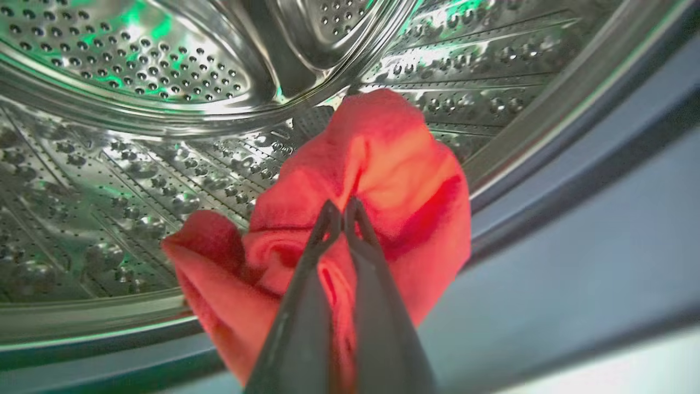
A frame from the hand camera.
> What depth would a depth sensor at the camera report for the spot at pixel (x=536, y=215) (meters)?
0.145
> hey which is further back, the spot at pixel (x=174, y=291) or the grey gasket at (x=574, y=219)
spot at pixel (x=174, y=291)
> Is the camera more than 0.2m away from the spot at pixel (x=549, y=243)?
no
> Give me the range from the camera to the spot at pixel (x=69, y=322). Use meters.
0.125
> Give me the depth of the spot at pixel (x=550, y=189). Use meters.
0.142
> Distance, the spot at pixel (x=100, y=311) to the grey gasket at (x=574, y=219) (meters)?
0.250
